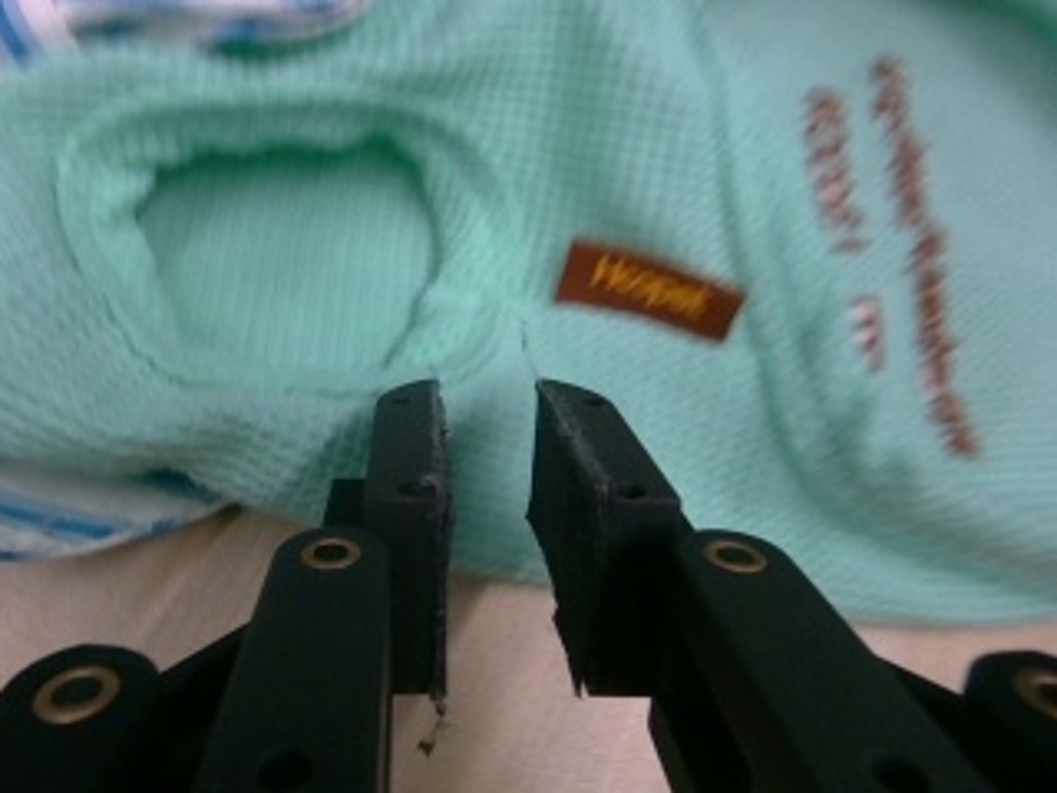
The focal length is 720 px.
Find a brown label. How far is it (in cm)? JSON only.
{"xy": [619, 279], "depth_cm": 11.8}
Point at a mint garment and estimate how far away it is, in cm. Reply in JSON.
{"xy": [252, 232], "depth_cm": 11.0}
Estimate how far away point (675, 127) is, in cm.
12.0
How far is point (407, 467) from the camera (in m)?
0.08
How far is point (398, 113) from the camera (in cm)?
11.7
